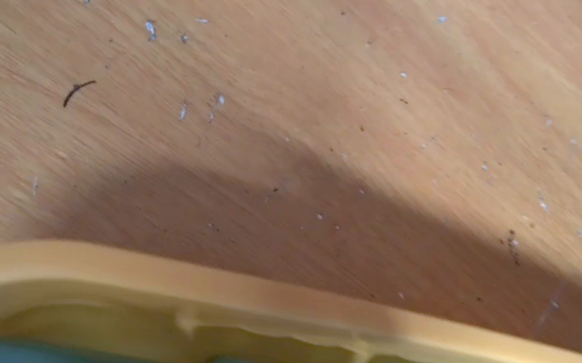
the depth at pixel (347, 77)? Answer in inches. 8.3
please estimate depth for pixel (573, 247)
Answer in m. 0.249
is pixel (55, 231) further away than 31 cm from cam Nope.
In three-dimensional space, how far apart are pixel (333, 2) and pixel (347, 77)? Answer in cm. 3.5
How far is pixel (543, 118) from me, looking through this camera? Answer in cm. 26.0
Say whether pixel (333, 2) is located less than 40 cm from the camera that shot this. Yep.
